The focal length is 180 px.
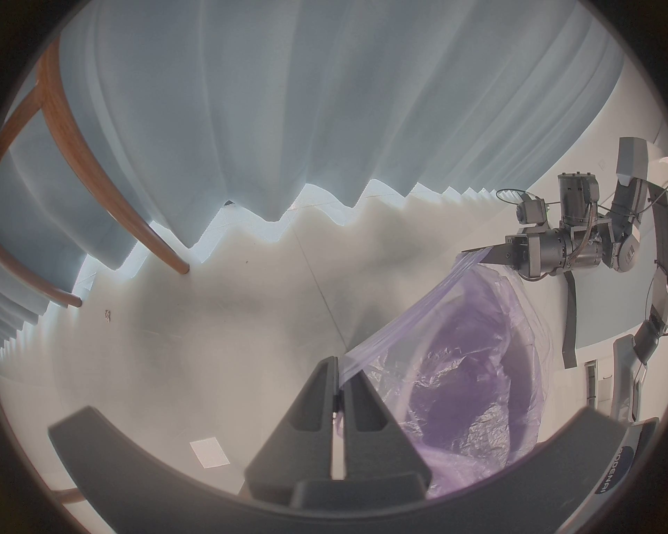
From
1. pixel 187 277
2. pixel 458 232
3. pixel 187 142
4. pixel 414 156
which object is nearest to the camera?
pixel 187 142

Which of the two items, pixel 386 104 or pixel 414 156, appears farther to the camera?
pixel 414 156

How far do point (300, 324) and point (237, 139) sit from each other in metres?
0.34

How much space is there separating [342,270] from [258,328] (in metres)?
0.21

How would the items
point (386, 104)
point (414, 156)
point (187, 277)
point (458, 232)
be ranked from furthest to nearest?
point (458, 232)
point (414, 156)
point (187, 277)
point (386, 104)

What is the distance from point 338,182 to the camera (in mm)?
406

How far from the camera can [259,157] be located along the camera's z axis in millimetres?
245

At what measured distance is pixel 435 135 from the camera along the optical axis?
366mm

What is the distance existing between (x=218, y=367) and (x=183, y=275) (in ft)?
0.65

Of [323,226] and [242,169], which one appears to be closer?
[242,169]

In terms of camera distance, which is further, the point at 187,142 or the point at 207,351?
the point at 207,351

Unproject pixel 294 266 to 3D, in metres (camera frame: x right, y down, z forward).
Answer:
(-0.083, -0.002, 0.374)

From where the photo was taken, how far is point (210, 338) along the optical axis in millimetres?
273

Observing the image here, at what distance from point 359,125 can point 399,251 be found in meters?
0.32

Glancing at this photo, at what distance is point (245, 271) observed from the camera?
1.126 ft

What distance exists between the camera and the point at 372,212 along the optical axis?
20.05 inches

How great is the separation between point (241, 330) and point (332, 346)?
17.0 cm

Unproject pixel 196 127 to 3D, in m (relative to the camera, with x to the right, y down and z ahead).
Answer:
(-0.198, -0.201, 0.178)

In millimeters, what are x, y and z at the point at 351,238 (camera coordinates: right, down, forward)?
(44, -69, 443)

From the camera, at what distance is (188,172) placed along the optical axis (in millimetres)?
215

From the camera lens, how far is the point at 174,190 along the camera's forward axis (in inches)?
8.11

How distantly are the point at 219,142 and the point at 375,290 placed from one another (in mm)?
417

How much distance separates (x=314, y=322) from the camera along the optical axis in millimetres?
335
